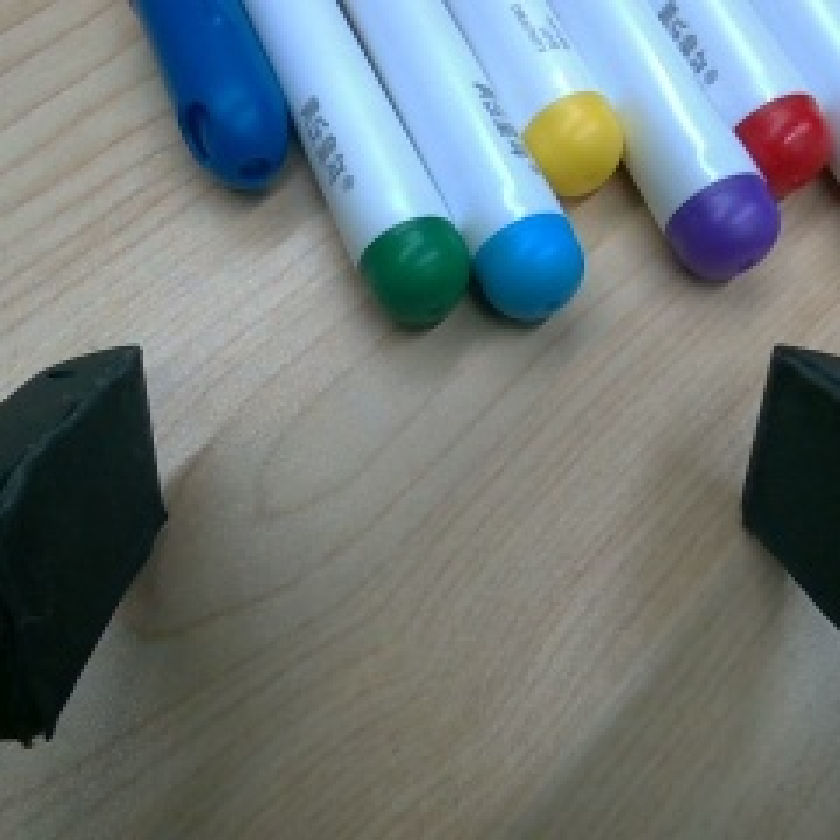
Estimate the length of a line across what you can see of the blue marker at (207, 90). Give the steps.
Real size ≈ 1.5 cm
Opposite edges: (174, 103), (266, 68)
Apparent size = sqrt((266 - 174)^2 + (103 - 68)^2) = 98 px
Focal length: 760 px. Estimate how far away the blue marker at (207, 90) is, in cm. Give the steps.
Distance from the camera = focal length * real size / apparent size = 760 * 1.5 / 98 = 11.6 cm
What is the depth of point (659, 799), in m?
0.087
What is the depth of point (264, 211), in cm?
12.1
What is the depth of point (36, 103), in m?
0.130
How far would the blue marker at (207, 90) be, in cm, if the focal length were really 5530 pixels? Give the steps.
Distance from the camera = focal length * real size / apparent size = 5530 * 1.5 / 98 = 84.6 cm
